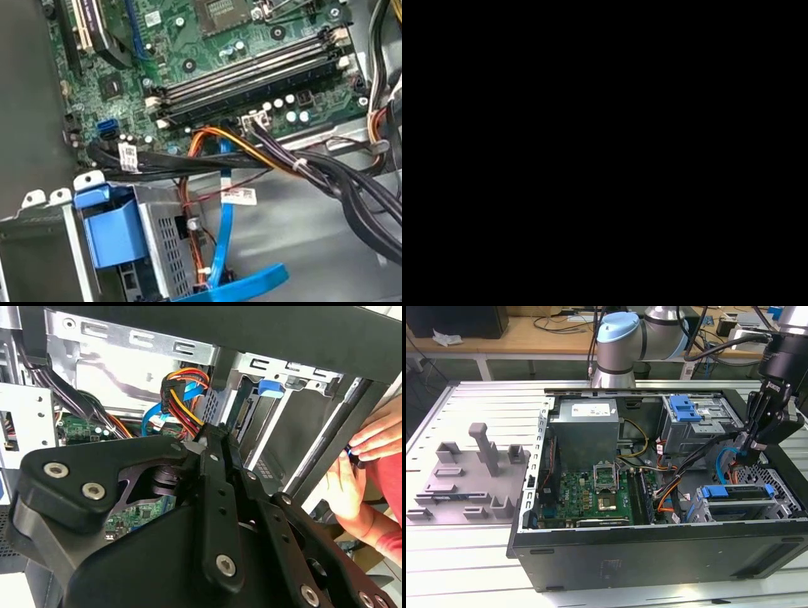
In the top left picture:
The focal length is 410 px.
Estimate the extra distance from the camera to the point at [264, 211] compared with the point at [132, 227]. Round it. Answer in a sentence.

Seen from the camera, the point at [264, 211] lies further off than the point at [132, 227] by about 5 inches.

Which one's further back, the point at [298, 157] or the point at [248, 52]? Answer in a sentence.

Comparing the point at [298, 157] with the point at [248, 52], the object at greater depth is the point at [248, 52].

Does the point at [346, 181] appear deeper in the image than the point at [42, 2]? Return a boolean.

false

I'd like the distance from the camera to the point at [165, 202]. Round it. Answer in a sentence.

Judging by eye, the point at [165, 202] is 10 inches from the camera.

